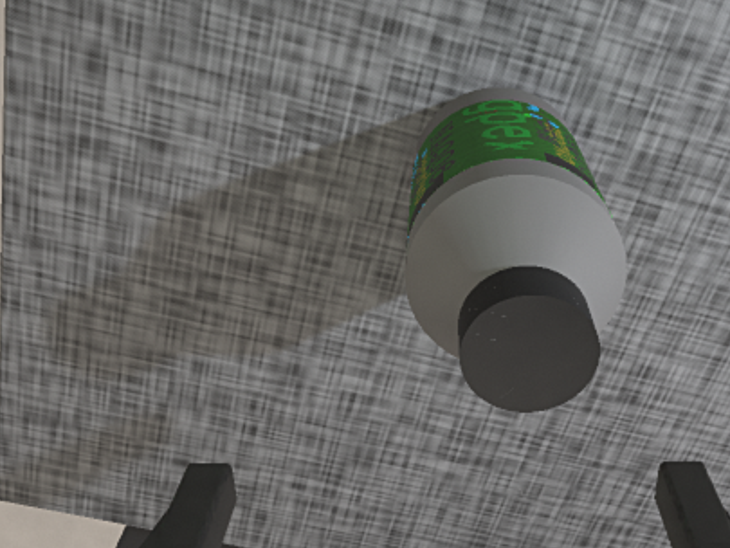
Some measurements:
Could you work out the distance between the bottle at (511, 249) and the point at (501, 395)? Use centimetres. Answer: 3.2 cm.
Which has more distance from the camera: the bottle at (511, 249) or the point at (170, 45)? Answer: The point at (170, 45).
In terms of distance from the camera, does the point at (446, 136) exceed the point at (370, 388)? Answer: No.
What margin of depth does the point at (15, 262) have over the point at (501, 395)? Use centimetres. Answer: 12.6 cm.
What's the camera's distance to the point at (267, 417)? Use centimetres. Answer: 32.1 cm.
